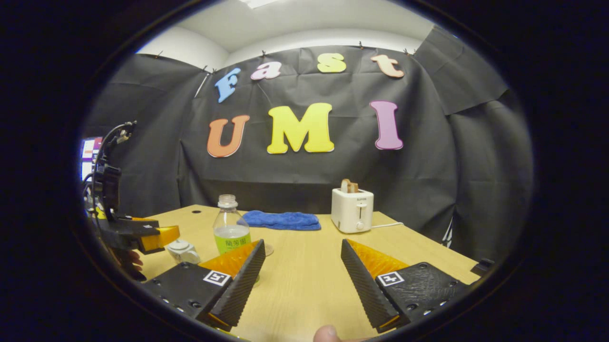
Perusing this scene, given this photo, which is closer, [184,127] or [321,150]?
[321,150]

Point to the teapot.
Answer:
(183, 251)

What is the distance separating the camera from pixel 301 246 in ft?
1.375

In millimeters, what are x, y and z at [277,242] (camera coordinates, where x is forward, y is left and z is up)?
(438, 93, -247)

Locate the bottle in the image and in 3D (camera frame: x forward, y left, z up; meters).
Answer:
(230,228), at (0.195, 0.112, -0.090)

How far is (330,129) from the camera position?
74.5 centimetres

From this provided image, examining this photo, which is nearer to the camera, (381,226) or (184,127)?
(381,226)

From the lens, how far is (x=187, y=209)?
0.731 meters

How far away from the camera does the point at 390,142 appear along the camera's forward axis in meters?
0.638

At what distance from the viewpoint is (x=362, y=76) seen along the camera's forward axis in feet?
2.378

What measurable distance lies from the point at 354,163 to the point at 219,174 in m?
0.804

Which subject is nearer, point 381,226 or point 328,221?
point 381,226

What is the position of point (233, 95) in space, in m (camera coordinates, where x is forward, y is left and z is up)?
(0.920, 0.552, 0.690)

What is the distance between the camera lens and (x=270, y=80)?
2.850ft

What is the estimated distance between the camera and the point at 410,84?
607mm

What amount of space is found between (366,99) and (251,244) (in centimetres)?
89.0

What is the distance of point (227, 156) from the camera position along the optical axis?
85.8cm

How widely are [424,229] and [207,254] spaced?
0.964 meters

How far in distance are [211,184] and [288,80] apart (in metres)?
0.943
